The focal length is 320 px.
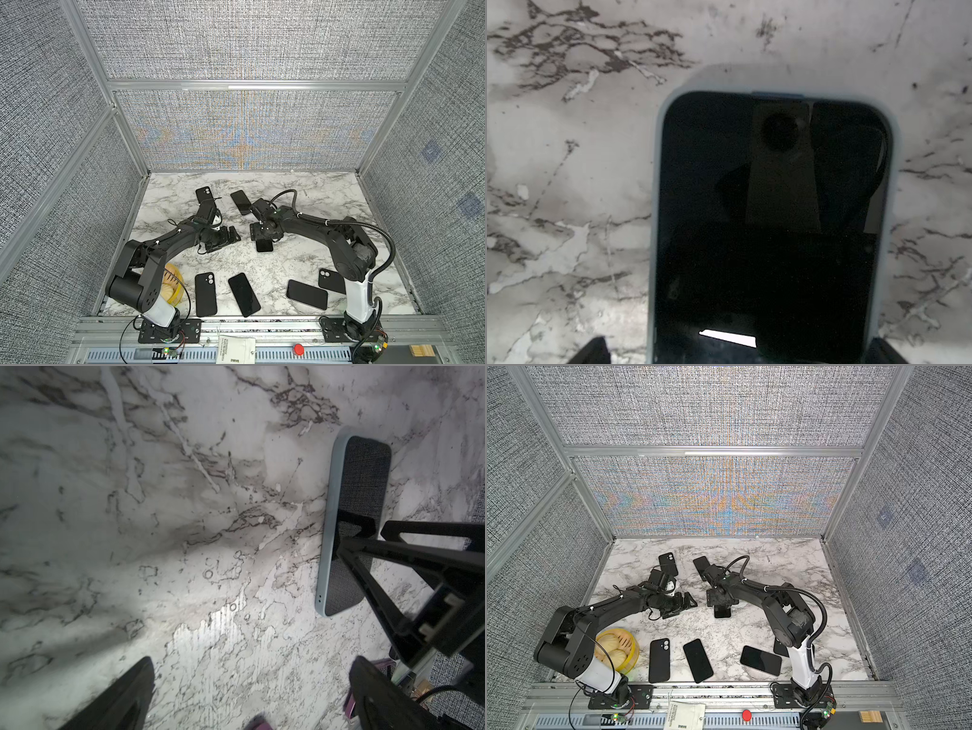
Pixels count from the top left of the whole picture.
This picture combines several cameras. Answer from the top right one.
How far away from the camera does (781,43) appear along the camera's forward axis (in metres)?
0.102

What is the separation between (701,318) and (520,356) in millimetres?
80

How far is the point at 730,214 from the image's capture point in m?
0.100

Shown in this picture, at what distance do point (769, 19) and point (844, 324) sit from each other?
9.4 centimetres

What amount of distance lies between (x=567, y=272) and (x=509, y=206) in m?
0.031

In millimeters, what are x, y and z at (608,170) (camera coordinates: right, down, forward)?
(-43, -4, 114)

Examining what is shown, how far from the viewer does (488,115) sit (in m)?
0.117

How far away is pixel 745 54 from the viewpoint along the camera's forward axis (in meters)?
0.104

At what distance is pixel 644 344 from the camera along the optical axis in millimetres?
122

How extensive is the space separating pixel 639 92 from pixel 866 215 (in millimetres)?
83

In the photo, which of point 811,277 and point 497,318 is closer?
point 811,277

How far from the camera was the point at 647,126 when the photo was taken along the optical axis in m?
0.111

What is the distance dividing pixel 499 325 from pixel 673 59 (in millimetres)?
118

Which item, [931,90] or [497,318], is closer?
[931,90]

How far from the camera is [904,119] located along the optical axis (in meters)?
0.100

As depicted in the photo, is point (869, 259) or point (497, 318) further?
point (497, 318)

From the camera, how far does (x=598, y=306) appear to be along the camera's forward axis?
0.122m

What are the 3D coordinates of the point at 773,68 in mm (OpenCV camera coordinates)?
(14, -35, 103)

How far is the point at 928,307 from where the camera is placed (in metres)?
0.108

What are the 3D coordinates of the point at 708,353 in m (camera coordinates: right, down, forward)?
(-0.007, 0.054, 0.107)
